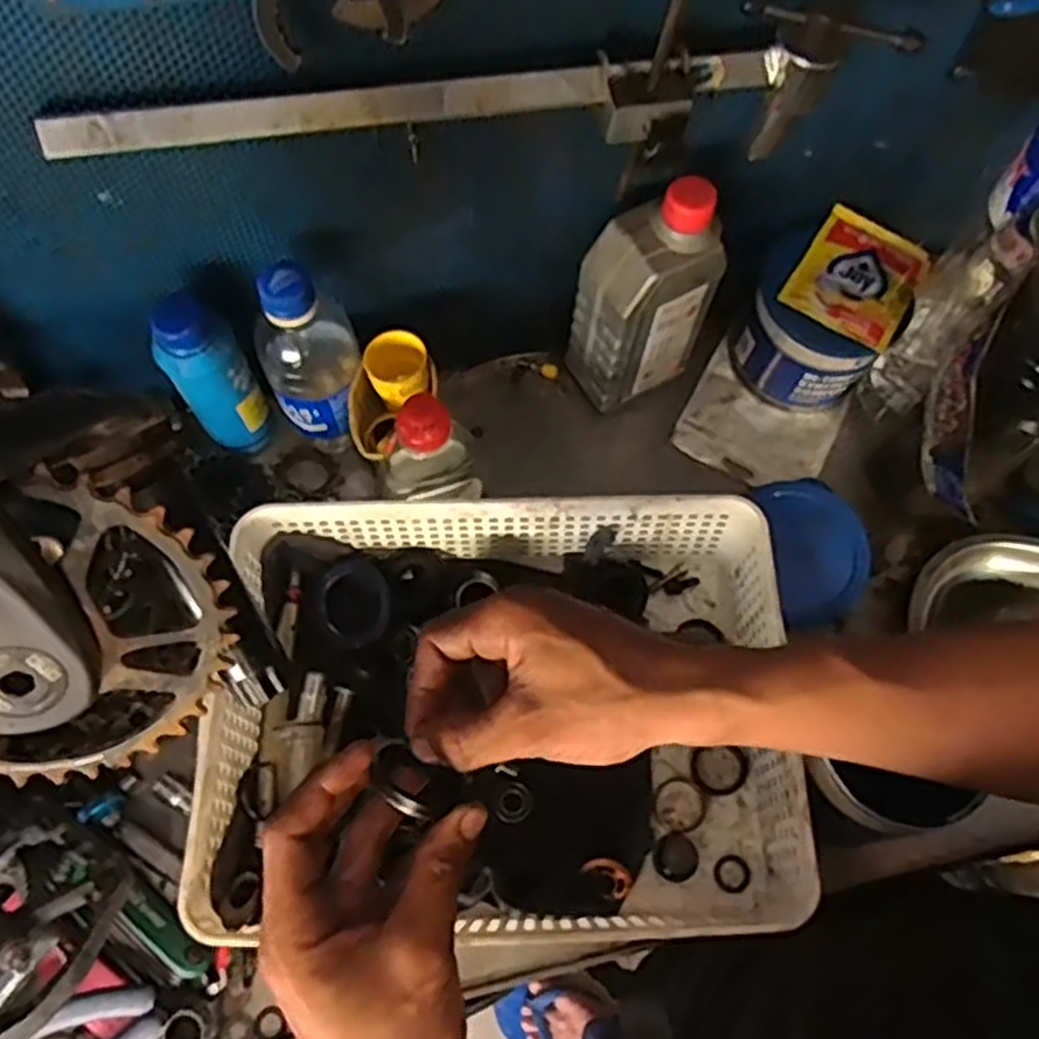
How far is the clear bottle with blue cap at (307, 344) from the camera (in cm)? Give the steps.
Edges: (265, 267), (342, 449)
Actual size ≈ 12.9 cm
Apparent size = √((342 - 265)² + (449 - 267)²) = 198 px
Focal length ≈ 850 px
Distance from the camera = focal length · actual size / apparent size = 850 · 12.9 / 198 = 55.4 cm
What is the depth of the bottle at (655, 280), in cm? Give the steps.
Edges: (694, 175), (597, 410)
Actual size ≈ 17.3 cm
Apparent size = √((694 - 597)² + (410 - 175)²) = 254 px
Distance from the camera = focal length · actual size / apparent size = 850 · 17.3 / 254 = 57.9 cm
